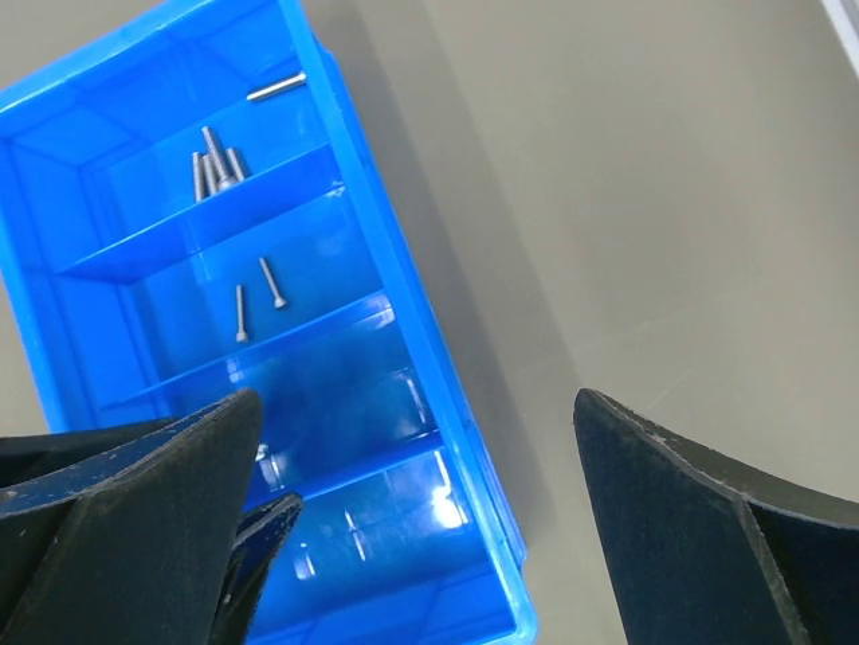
gap fingertips the blue tray near 404,551	202 mm.
